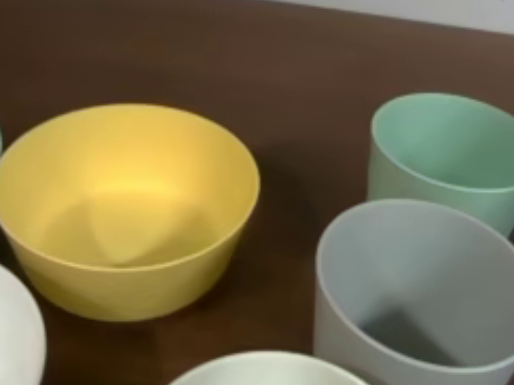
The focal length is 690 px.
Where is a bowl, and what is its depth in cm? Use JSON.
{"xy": [125, 182], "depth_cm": 36.9}
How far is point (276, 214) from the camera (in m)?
0.375
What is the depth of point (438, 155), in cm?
34.6
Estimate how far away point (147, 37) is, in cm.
53.7
